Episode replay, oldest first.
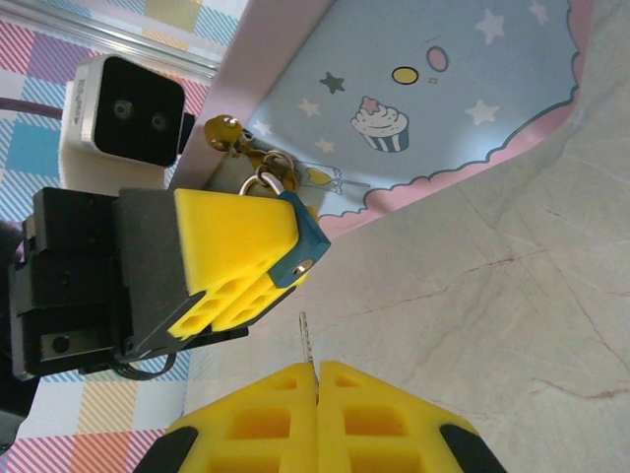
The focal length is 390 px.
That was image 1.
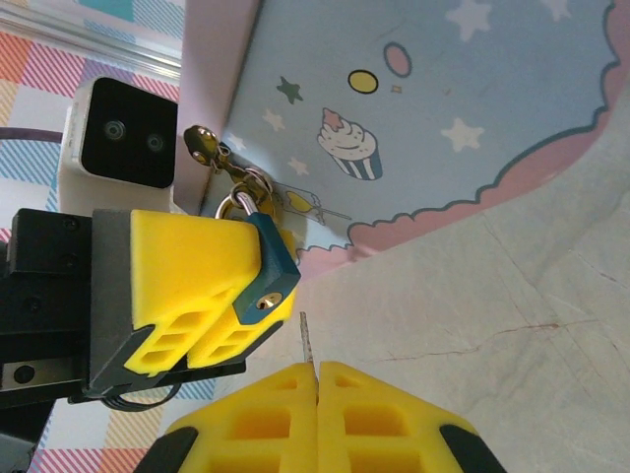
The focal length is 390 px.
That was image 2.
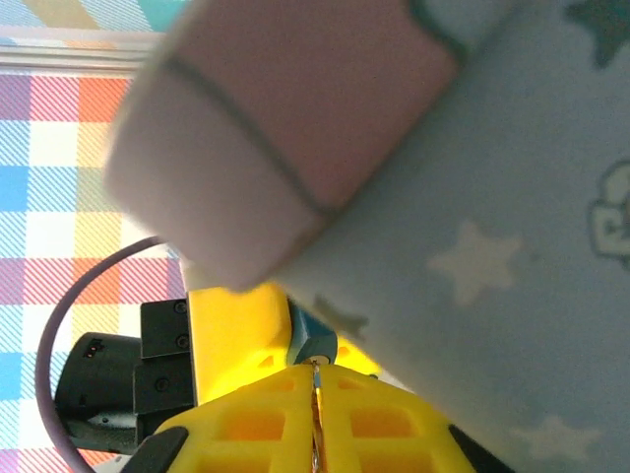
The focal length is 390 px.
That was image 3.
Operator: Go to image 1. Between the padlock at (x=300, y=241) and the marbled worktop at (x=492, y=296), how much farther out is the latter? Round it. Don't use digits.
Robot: three centimetres
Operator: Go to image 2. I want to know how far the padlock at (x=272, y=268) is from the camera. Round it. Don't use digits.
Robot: eleven centimetres
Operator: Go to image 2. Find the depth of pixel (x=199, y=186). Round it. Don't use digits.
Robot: fifteen centimetres
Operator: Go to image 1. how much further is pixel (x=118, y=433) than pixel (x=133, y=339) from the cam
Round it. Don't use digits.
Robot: fifty-four centimetres
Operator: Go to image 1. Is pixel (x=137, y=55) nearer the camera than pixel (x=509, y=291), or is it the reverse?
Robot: pixel (x=509, y=291)
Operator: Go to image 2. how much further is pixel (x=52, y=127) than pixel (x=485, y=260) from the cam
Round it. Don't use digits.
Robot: fifty-four centimetres
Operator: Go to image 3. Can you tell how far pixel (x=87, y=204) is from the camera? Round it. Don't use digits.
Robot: seventy-four centimetres
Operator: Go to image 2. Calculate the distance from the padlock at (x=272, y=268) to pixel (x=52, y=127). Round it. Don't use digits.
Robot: seventy-eight centimetres
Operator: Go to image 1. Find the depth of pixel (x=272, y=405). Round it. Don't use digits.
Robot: seven centimetres
